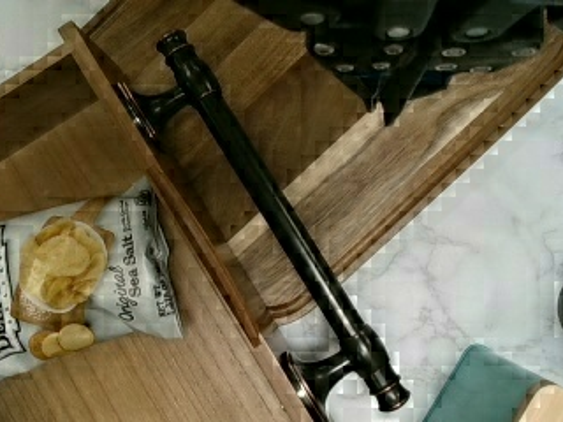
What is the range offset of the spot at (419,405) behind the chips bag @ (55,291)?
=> About 6.9 centimeters.
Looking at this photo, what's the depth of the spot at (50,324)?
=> About 39.2 centimeters.
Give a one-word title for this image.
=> Handle
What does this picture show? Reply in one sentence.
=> A dark metal bar handle, a bag of sea salt chips and wooden surfaces are seen from above, with a white marbled surface beside them.
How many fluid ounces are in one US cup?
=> There are 8 US fluid ounces in one US cup.
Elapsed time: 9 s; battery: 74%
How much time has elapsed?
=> 9 s
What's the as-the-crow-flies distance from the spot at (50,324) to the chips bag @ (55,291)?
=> About 2.7 centimeters.
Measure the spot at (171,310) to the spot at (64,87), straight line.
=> About 19.6 centimeters.
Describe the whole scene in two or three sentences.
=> A dark bar handle with copper-coloured edges runs diagonally across the middle of the view, over wooden pieces. A bag of sea salt chips lies on wood at the left, and a black gripper reaches in from the top. On the right is a white surface with grey marbling, with a teal object near the bottom corner.
